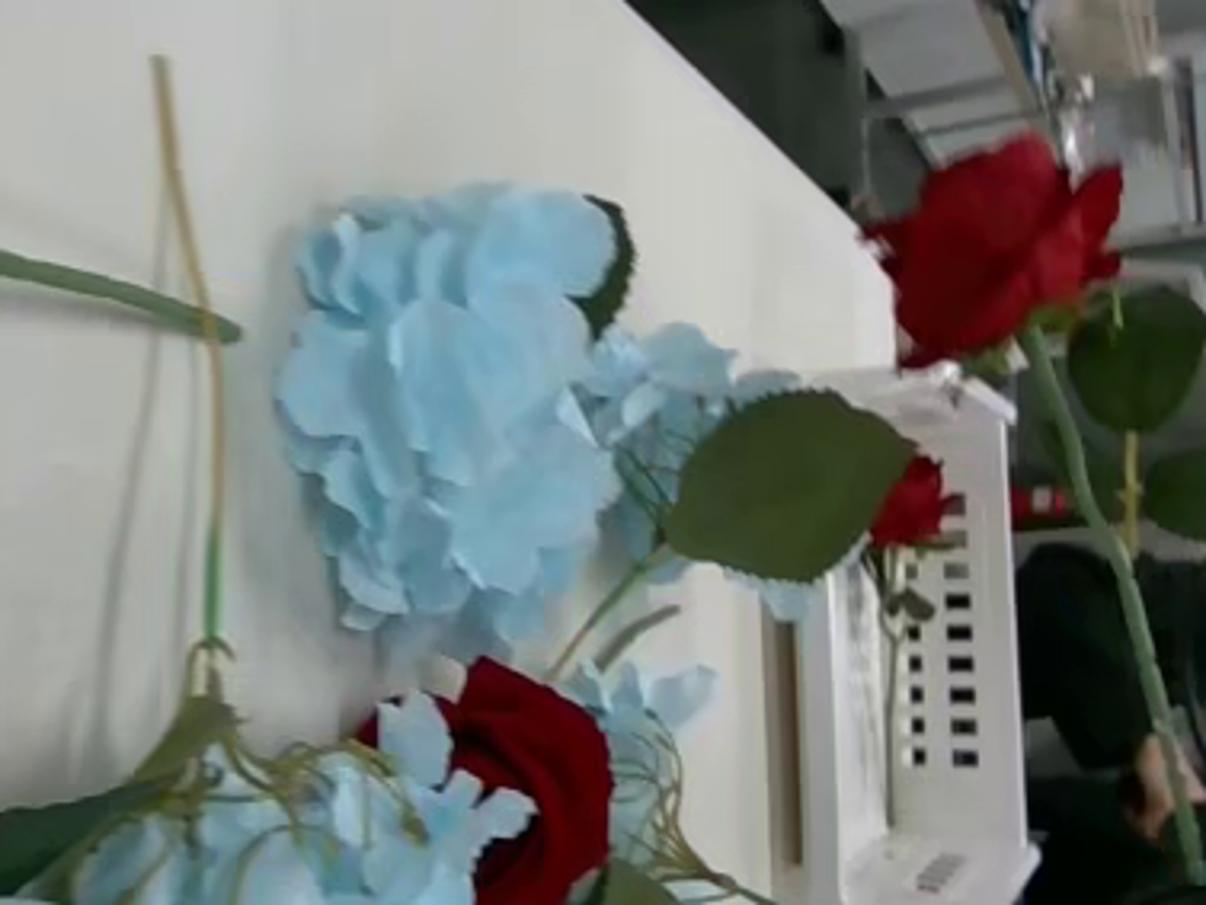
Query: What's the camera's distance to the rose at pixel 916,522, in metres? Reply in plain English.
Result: The depth of the rose at pixel 916,522 is 0.880 metres.
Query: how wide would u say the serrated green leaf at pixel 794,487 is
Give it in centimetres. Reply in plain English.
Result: The serrated green leaf at pixel 794,487 is approximately 8.0 centimetres in width.
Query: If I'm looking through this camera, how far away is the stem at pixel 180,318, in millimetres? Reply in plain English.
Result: The stem at pixel 180,318 lies at roughly 368 millimetres from the camera.
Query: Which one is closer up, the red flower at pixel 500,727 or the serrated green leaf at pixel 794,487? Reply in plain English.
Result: Comparing how far the red flower at pixel 500,727 and the serrated green leaf at pixel 794,487 are from the camera, the nearer is the red flower.
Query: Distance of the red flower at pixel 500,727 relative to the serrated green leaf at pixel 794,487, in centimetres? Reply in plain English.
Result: Straight-line distance, the serrated green leaf at pixel 794,487 to the red flower at pixel 500,727: 19.7 centimetres.
